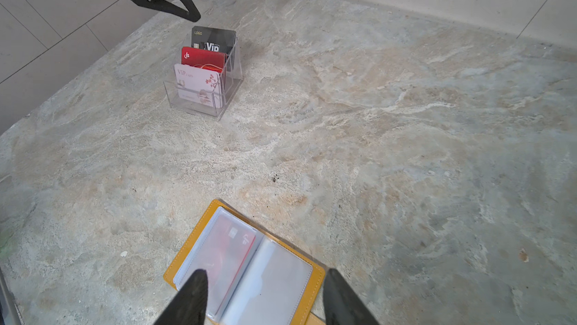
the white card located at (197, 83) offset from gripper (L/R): Left: 10.2 centimetres.
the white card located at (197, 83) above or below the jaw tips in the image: Above.
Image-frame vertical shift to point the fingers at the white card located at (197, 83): Up.
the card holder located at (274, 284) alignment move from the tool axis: Right: 1.7 centimetres, down: 14.2 centimetres.
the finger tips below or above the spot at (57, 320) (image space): Above.
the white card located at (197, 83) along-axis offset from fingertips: 32.6 centimetres.
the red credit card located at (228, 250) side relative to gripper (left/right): Left.
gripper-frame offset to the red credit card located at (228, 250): Left: 3.5 centimetres, down: 12.9 centimetres, forward: 12.9 centimetres.
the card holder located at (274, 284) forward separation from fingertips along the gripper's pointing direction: 9.8 centimetres.
